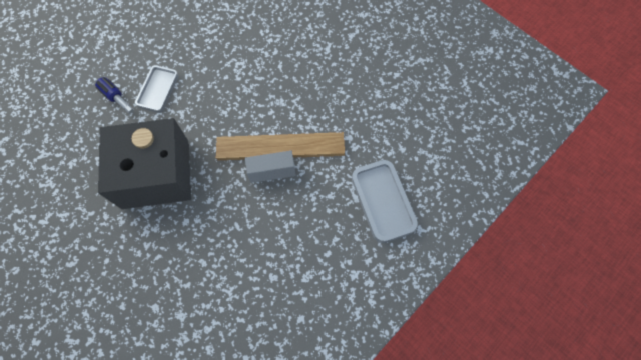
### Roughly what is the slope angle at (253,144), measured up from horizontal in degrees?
0

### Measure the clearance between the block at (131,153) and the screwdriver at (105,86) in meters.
0.054

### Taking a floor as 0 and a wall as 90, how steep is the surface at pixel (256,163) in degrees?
0

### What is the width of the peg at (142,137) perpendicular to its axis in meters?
0.027

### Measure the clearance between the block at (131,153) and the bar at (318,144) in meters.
0.041

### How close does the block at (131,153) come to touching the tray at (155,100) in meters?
0.055

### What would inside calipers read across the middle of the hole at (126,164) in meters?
0.019

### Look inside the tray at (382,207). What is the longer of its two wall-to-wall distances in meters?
0.102

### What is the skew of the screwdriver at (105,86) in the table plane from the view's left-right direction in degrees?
43

